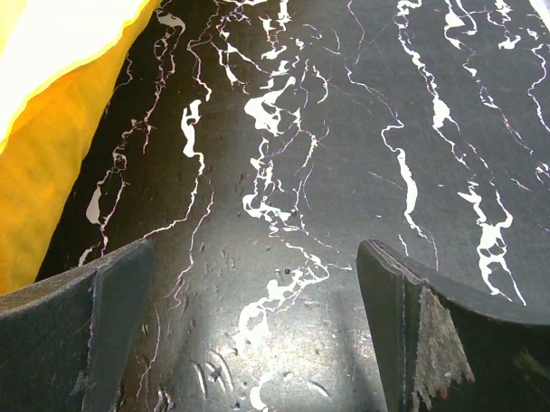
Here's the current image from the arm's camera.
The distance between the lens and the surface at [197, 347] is 18.0 centimetres.
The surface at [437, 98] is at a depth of 25.7 centimetres.
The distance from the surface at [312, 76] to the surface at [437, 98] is 9.3 centimetres.
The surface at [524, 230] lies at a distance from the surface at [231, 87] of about 21.6 centimetres.
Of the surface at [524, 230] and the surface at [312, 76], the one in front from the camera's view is the surface at [524, 230].
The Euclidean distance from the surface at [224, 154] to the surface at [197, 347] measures 12.1 centimetres.
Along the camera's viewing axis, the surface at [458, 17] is 30.1 centimetres out.
